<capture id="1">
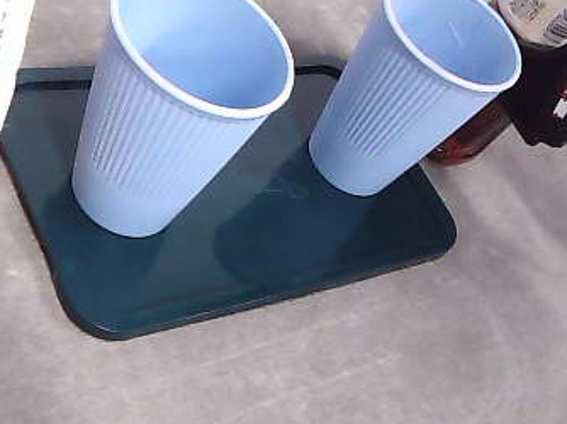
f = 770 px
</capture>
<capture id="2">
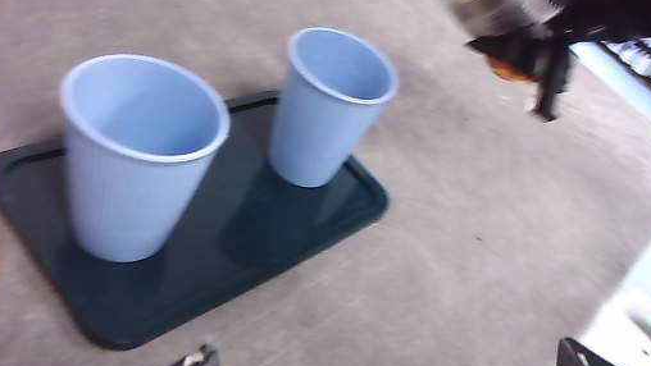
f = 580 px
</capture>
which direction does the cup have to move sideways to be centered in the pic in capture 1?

left

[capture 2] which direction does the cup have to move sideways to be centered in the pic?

right

